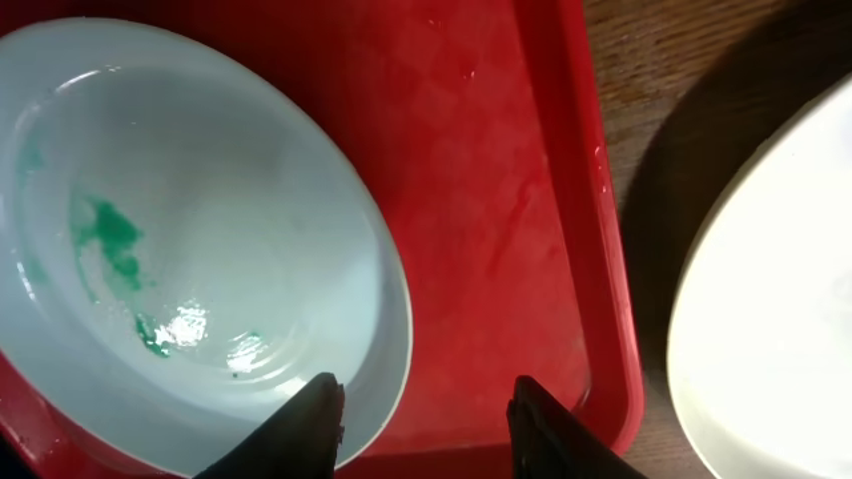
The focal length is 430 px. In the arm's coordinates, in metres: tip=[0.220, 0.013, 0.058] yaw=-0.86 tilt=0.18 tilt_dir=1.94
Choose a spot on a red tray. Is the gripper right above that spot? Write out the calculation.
Red tray: pixel (421, 77)
Spot straight below the gripper: (454, 268)
Gap right in the image ~ -0.013 m
Gap up in the image ~ 0.065 m
Image right, in the arm's axes = (cos(yaw), sin(yaw)) = (cos(-0.86), sin(-0.86)) = (0.652, -0.758)
Image up, in the arm's axes = (-sin(yaw), cos(yaw)) = (0.758, 0.652)
Move = gap right * image right + gap up * image up = -0.013 * (0.652, -0.758) + 0.065 * (0.758, 0.652) = (0.041, 0.052) m
New position = tip + move = (0.220, 0.013) + (0.041, 0.052) = (0.261, 0.065) m
Length of the move = sqrt(0.041**2 + 0.052**2) = 0.066 m
Lined up (within 0.02 m)? 0.066 >= 0.02, so no
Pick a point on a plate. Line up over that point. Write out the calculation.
Plate: pixel (203, 278)
Spot straight below the gripper: (454, 268)
Gap right in the image ~ -0.102 m
Gap up in the image ~ -0.011 m
Image right, in the arm's axes = (cos(yaw), sin(yaw)) = (cos(-0.86), sin(-0.86)) = (0.652, -0.758)
Image up, in the arm's axes = (-sin(yaw), cos(yaw)) = (0.758, 0.652)
Move = gap right * image right + gap up * image up = -0.102 * (0.652, -0.758) + (-0.011) * (0.758, 0.652) = (-0.075, 0.070) m
New position = tip + move = (0.220, 0.013) + (-0.075, 0.070) = (0.145, 0.083) m
Length of the move = sqrt((-0.075)**2 + 0.070**2) = 0.103 m
Lined up already (within 0.02 m)? 0.103 >= 0.02, so no
